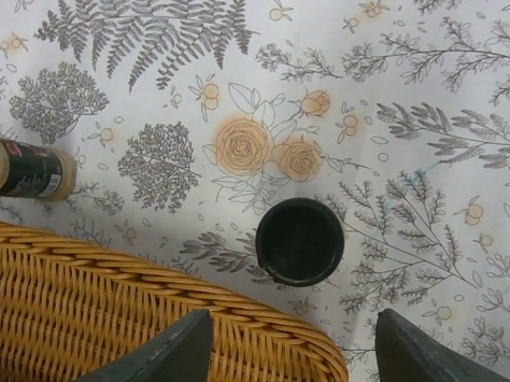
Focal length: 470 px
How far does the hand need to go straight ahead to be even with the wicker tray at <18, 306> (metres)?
0.106 m.

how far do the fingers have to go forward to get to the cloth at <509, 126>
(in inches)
6.8 in more.

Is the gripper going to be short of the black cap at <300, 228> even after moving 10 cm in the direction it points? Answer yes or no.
No

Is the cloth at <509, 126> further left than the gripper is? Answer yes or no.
No

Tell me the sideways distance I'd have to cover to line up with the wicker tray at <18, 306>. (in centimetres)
20.0 cm to the left.

